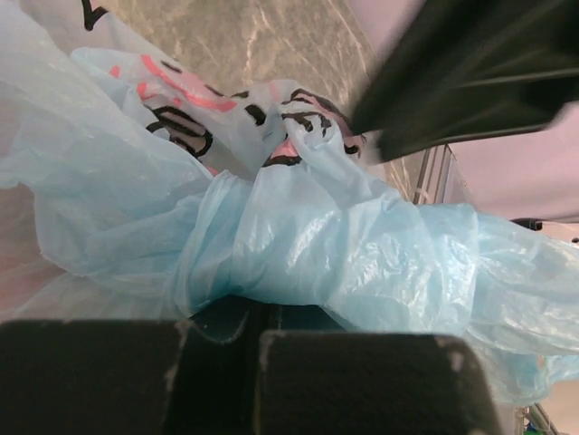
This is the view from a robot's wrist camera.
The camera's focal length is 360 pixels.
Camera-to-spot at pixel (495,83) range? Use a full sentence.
The camera's distance to the spot at pixel (495,83) comes out to 114 mm.
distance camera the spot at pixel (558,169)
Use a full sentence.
From the viewpoint of this photo, the spot at pixel (558,169) is 628 mm away.
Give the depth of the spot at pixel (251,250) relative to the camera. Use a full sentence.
The depth of the spot at pixel (251,250) is 96 mm.
